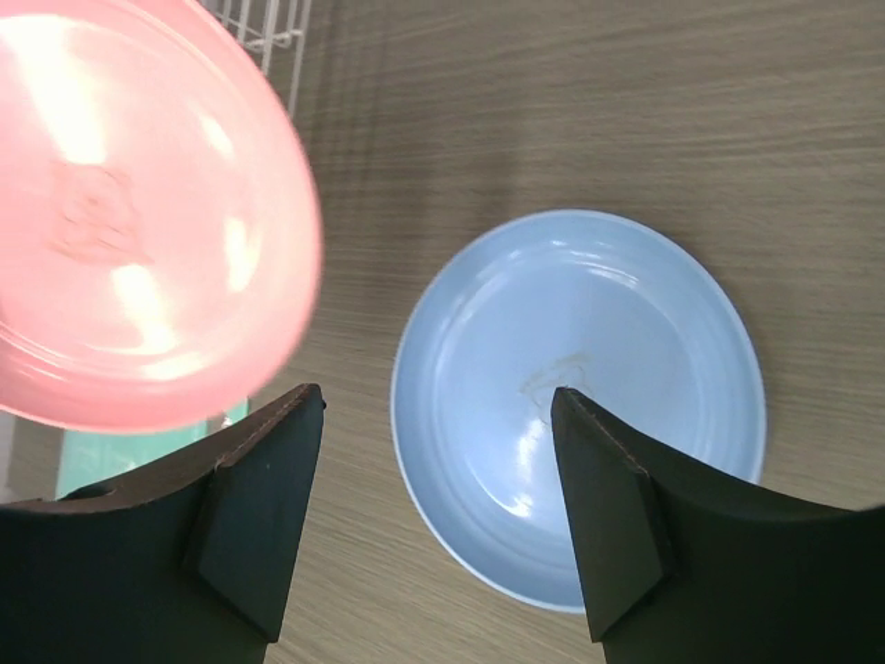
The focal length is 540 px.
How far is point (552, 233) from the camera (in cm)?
29.0
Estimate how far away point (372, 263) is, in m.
0.39
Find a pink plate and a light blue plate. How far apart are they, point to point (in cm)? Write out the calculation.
Pink plate: at (161, 242), depth: about 22.5 cm
Light blue plate: at (573, 298), depth: about 29.5 cm
Difference across the image: about 19.0 cm
Depth difference = 29.5 - 22.5 = 7.0 cm
Total distance = sqrt(difference across the image^2 + depth difference^2) = sqrt(19.0^2 + 7.0^2) = 20.2 cm
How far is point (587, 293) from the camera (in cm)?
29.2
